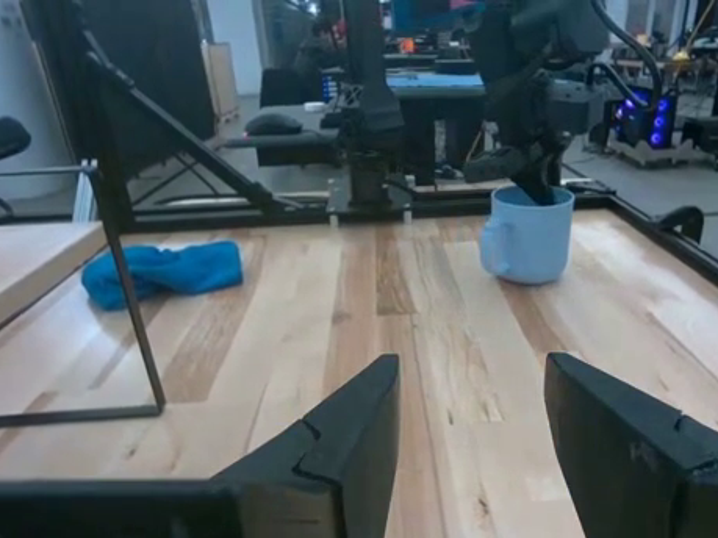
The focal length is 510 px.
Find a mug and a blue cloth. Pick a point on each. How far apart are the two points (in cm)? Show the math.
Mug: at (524, 241), depth: about 52.9 cm
Blue cloth: at (194, 271), depth: about 55.7 cm
Difference in the image plane: about 36.0 cm
Depth difference = 55.7 - 52.9 = 2.8 cm
Total distance = sqrt(difference in the image plane^2 + depth difference^2) = sqrt(36.0^2 + 2.8^2) = 36.1 cm
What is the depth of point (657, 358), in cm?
42.1
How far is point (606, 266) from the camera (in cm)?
59.5
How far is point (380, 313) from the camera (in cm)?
50.4
